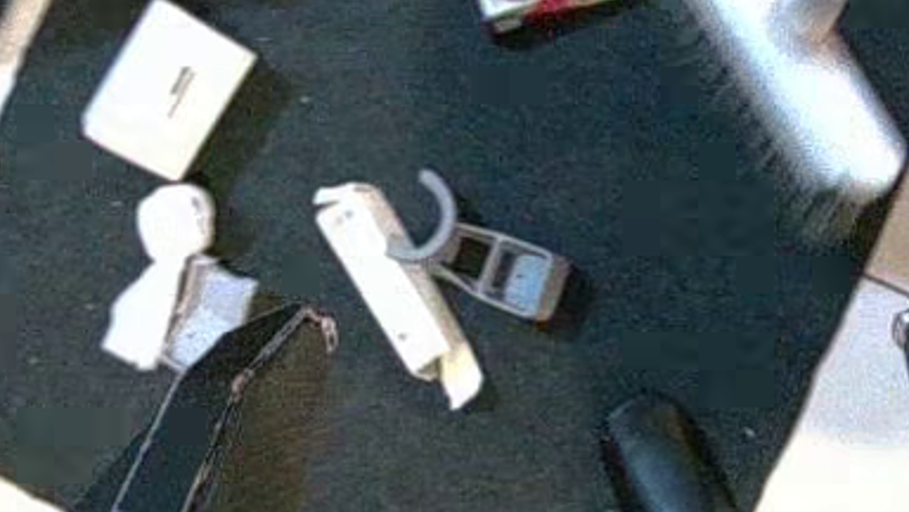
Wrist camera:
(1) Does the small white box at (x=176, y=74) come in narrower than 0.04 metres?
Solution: No.
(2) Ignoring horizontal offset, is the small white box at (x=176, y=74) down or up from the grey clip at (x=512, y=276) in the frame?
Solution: Up.
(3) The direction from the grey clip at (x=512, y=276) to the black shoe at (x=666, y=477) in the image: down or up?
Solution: Down.
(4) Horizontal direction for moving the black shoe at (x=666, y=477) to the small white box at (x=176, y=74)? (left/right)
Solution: Left.
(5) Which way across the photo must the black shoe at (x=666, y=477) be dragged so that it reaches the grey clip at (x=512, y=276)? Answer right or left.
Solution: Left.
